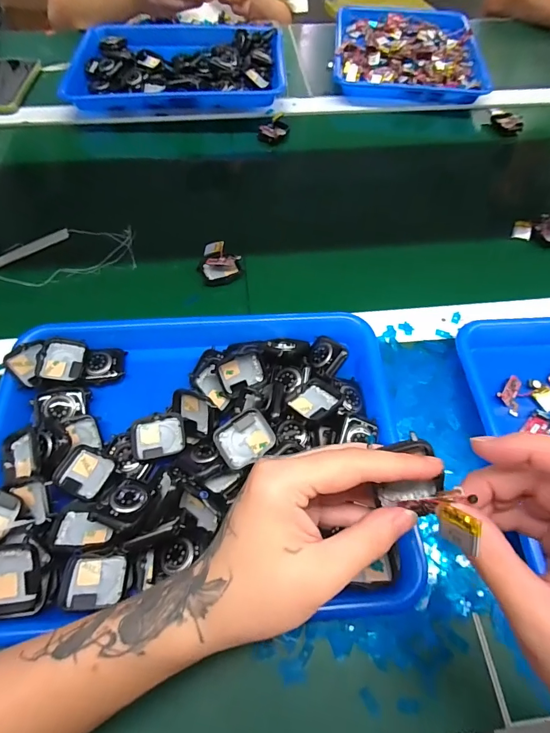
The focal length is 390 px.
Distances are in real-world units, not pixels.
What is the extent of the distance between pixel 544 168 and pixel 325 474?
1.247 metres

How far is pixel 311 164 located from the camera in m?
1.027

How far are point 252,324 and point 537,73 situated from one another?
0.958m

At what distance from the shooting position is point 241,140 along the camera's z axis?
23.18 inches

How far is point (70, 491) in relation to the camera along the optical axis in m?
0.305

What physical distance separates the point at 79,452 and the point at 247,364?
15.7 cm

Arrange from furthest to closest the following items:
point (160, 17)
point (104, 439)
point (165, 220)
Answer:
point (165, 220)
point (160, 17)
point (104, 439)

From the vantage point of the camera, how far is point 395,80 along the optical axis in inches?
25.26

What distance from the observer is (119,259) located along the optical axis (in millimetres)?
446

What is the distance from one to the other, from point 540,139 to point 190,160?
0.952 m

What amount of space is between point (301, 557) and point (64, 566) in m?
0.193

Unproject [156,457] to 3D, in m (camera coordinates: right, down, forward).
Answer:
(-0.098, 0.075, 0.325)

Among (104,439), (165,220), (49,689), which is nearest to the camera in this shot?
(49,689)

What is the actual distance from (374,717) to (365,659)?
31 millimetres

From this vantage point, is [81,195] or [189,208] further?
[189,208]

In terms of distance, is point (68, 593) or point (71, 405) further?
point (71, 405)

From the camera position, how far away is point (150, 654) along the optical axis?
18.6cm

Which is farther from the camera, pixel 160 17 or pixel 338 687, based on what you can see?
pixel 160 17

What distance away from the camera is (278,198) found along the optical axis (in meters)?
1.060

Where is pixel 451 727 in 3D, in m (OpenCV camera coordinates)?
(0.115, 0.235, 0.256)

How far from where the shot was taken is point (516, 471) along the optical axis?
0.194 metres

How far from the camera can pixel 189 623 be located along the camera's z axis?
186 millimetres

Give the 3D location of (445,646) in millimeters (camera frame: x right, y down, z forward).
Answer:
(121, 198, 279)
